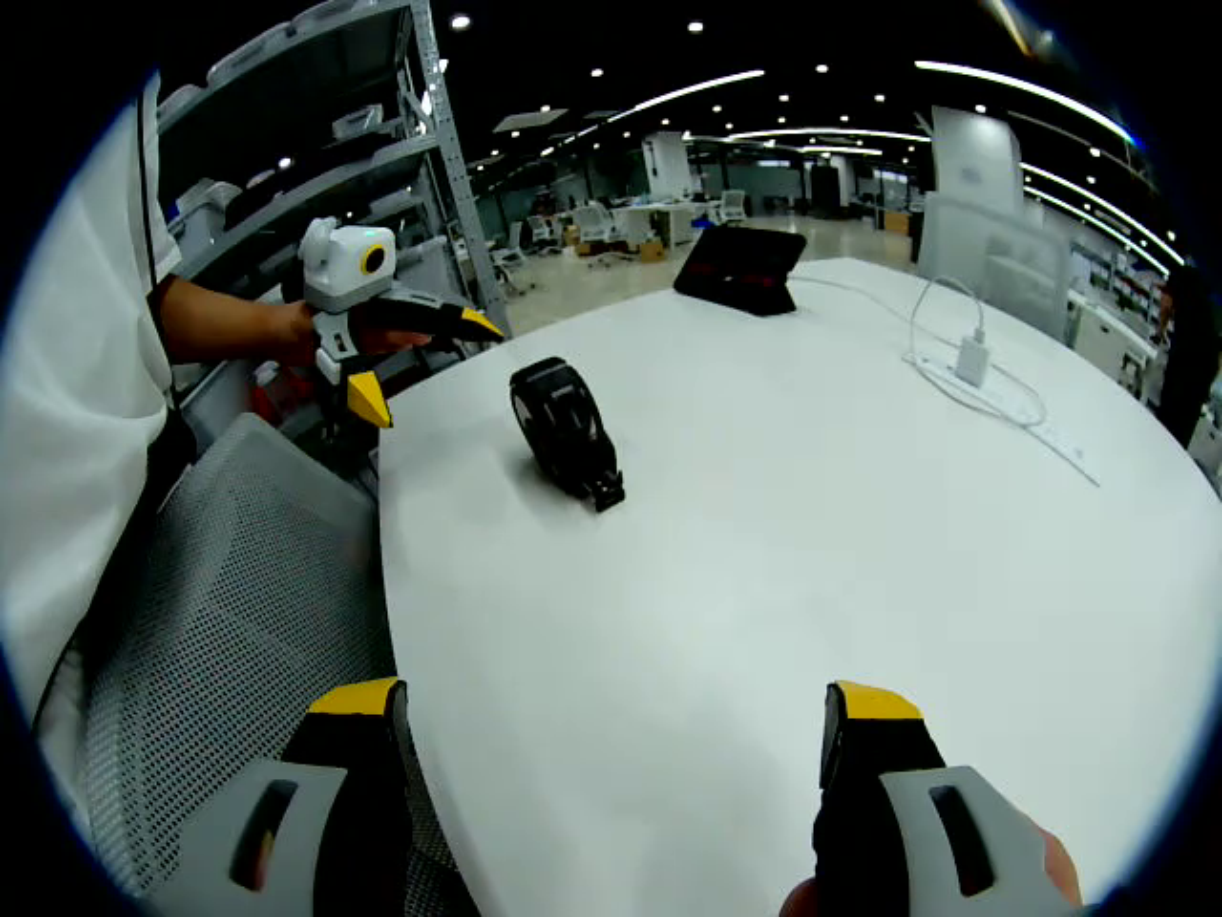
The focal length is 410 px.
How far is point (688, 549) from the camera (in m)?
0.23
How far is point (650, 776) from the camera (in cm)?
14.5
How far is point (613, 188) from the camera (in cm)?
488.9
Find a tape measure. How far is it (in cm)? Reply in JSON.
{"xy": [564, 426], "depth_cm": 26.2}
